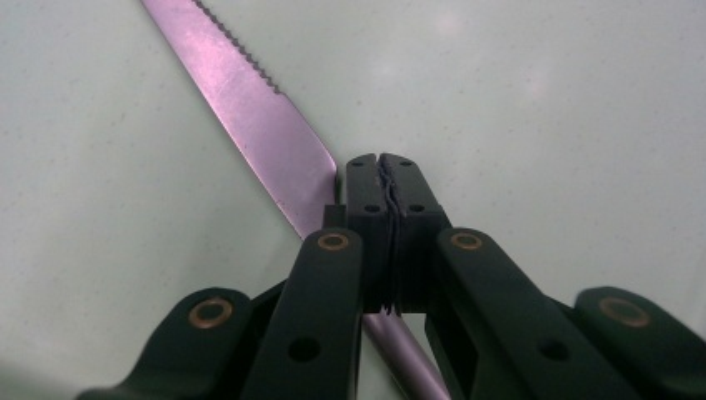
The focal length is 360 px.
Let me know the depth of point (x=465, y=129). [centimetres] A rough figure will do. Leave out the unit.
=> 11
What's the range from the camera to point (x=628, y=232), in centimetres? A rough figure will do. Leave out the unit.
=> 12
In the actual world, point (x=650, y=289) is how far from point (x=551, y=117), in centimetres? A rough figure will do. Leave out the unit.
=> 7
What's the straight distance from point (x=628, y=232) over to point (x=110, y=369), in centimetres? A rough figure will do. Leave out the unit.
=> 17
